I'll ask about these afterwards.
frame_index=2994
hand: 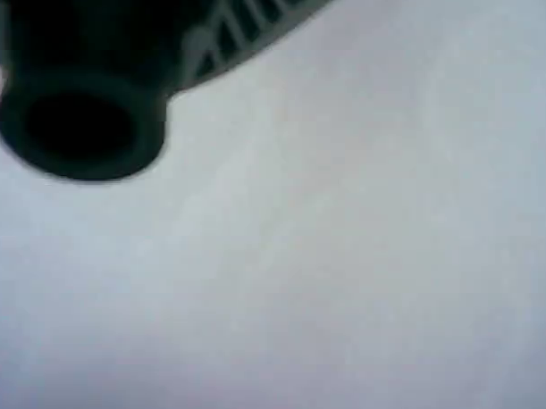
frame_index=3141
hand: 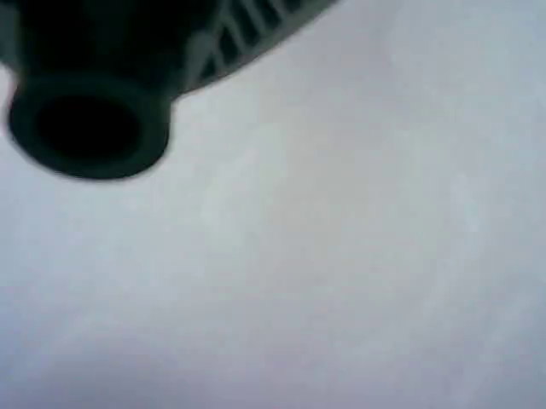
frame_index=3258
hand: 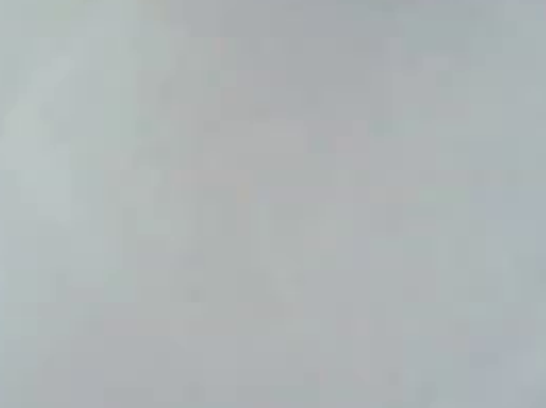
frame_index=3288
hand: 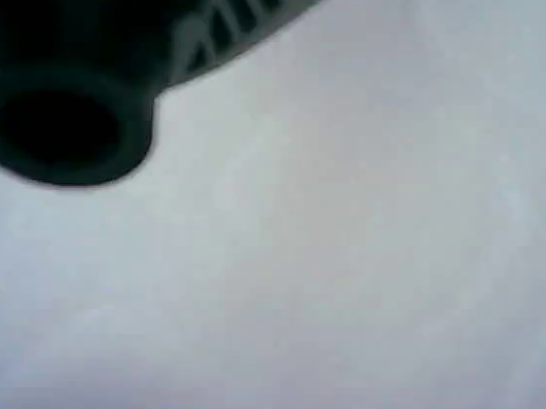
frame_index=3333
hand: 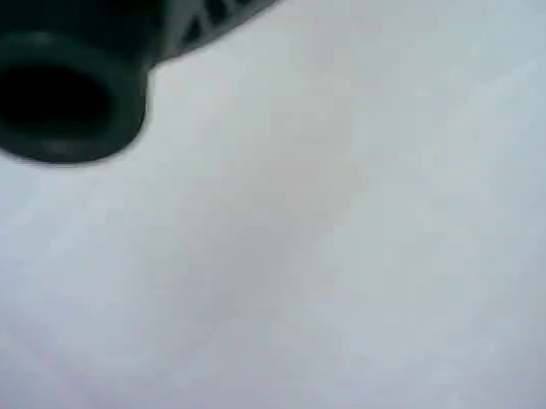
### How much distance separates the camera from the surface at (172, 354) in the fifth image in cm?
32.4cm

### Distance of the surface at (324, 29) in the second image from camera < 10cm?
no

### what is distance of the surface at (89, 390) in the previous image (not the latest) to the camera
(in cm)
24.3cm

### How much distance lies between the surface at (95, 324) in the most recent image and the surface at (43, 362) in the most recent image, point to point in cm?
4.1cm

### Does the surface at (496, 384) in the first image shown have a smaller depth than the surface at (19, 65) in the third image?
no

